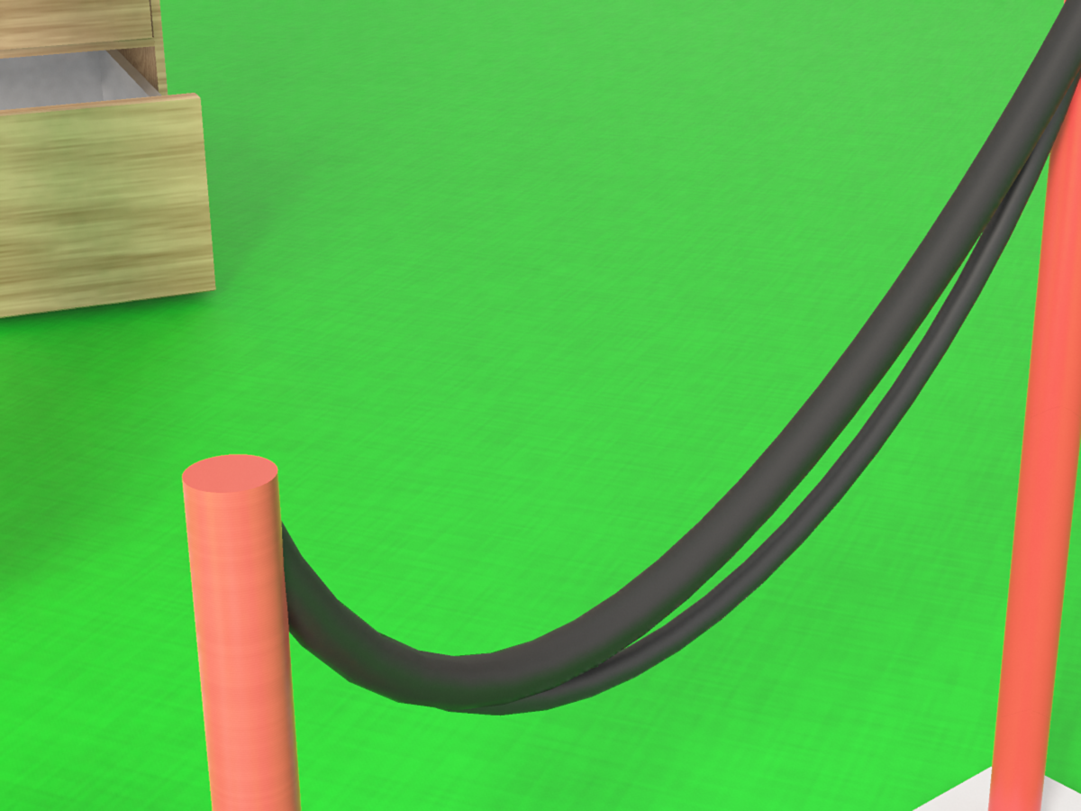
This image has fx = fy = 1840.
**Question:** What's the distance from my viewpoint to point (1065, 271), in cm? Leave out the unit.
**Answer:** 50.3

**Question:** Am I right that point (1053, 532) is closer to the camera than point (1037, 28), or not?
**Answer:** yes

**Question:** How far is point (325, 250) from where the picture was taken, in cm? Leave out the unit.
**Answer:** 122.5

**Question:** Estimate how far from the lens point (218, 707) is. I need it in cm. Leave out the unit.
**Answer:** 36.2

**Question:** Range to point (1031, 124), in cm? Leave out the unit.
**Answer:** 47.2

